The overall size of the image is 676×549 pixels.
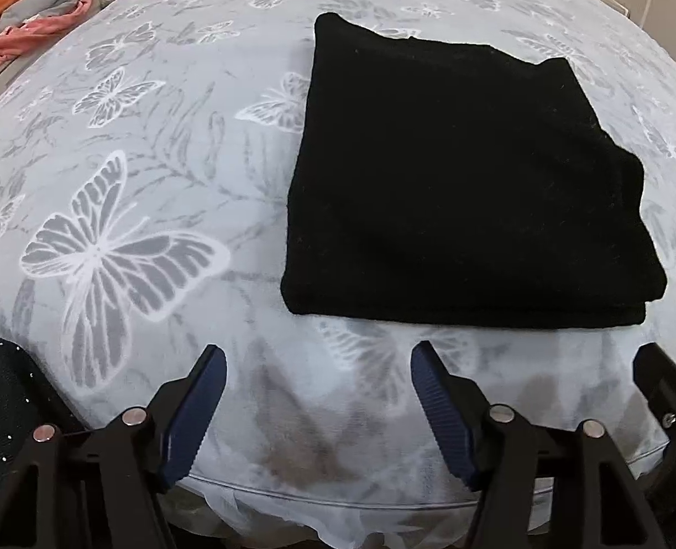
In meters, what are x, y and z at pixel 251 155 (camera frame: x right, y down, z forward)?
(-0.053, -0.073, 0.196)

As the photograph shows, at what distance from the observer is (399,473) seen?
0.122 metres

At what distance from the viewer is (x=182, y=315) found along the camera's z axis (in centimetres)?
14.8

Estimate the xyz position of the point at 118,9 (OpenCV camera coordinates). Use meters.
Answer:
(-0.469, -0.572, 0.450)

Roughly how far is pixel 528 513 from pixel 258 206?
0.571 ft

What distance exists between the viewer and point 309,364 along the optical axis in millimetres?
140

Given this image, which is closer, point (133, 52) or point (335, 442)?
point (335, 442)

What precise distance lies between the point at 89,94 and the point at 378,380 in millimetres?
385

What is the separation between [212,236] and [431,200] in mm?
109

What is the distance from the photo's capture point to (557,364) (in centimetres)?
13.5

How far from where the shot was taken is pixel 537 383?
13.2cm

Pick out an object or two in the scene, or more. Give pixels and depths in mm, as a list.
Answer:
- pale grey butterfly-print bed cover (185, 131): 210 mm
- folded black knit garment (461, 174): 140 mm

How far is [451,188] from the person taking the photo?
137 millimetres

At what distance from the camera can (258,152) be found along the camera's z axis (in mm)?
197

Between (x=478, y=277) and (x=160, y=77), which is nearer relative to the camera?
(x=478, y=277)

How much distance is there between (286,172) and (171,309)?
99 millimetres

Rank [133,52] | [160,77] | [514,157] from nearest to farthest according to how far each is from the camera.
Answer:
1. [514,157]
2. [160,77]
3. [133,52]

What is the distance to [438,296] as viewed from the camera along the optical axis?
0.434 ft
